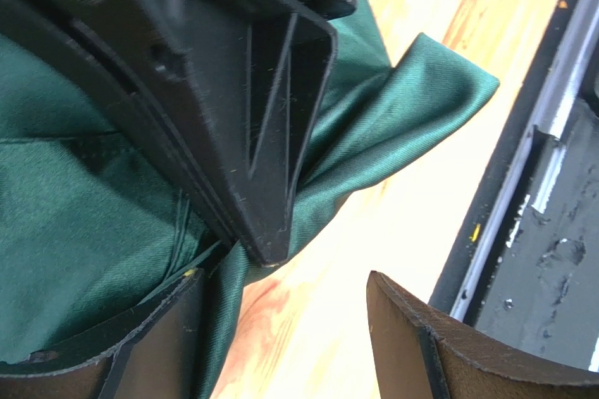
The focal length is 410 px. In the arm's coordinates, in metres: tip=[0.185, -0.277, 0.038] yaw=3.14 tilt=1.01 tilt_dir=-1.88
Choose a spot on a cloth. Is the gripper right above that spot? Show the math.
Cloth: at (39, 229)
Where the gripper would land: (253, 279)
Offset right in the picture ~ -0.081 m
Offset up in the picture ~ 0.018 m
Picture right, in the arm's axes = (cos(yaw), sin(yaw)) = (cos(3.14), sin(3.14)) = (-1.000, 0.002)
Picture up, in the arm's axes = (-sin(yaw), cos(yaw)) = (-0.002, -1.000)
Move = offset right * picture right + offset up * picture up = -0.081 * (-1.000, 0.002) + 0.018 * (-0.002, -1.000) = (0.081, -0.018) m
Target = tip + move = (0.185, -0.277) + (0.081, -0.018) = (0.266, -0.295) m
Length of the move = sqrt(0.081**2 + (-0.018)**2) = 0.083 m
Lined up (within 0.02 m)? 0.083 >= 0.02, so no
